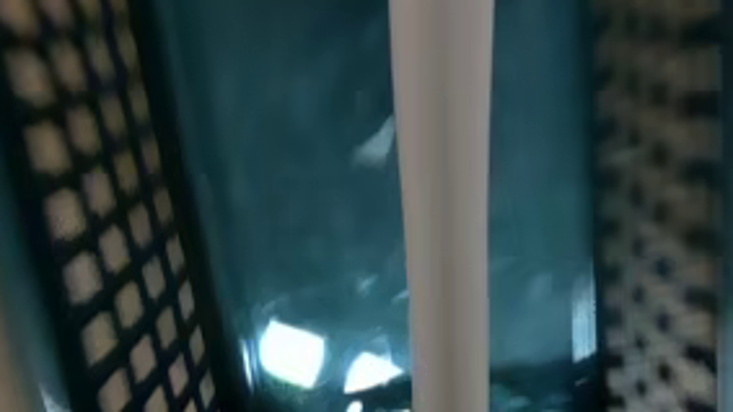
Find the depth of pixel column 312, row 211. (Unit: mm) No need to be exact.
214 mm.
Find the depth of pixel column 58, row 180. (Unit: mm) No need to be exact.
151 mm.
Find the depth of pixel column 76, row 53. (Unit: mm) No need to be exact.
163 mm.
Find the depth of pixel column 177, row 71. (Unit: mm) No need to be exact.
203 mm.
